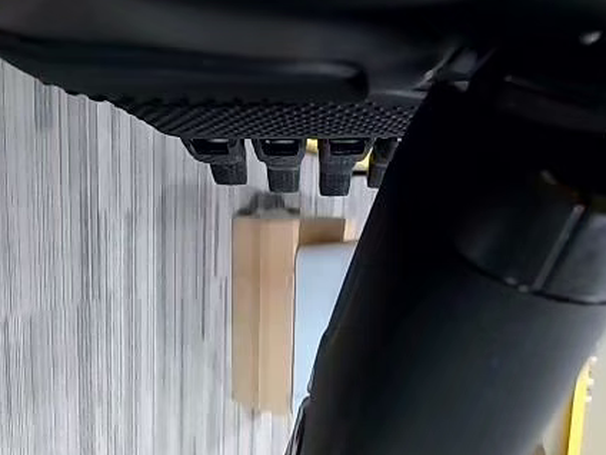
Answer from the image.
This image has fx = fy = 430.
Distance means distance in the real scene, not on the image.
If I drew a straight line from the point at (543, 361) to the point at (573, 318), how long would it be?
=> 0.008 m.
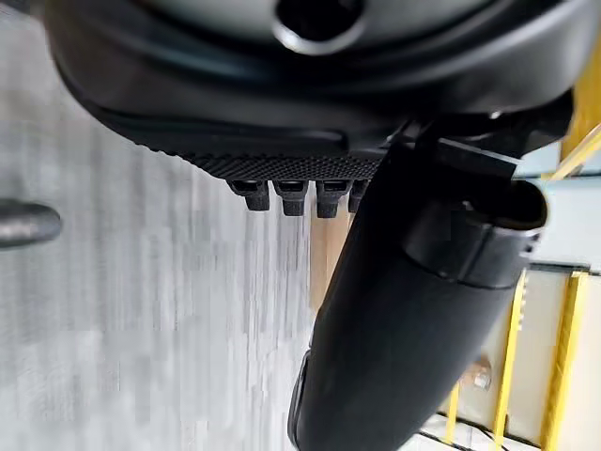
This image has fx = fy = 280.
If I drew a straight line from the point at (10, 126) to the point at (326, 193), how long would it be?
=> 0.583 m.
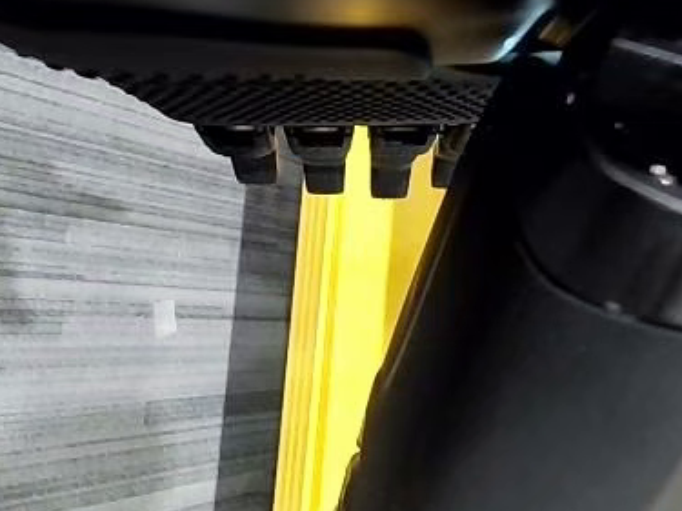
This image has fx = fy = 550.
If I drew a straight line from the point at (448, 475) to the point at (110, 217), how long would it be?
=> 0.574 m.
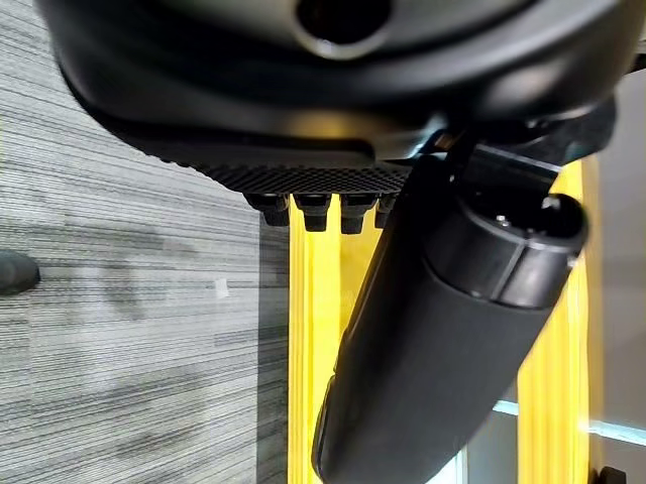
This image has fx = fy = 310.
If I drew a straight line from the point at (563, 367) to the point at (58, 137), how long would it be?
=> 0.714 m.
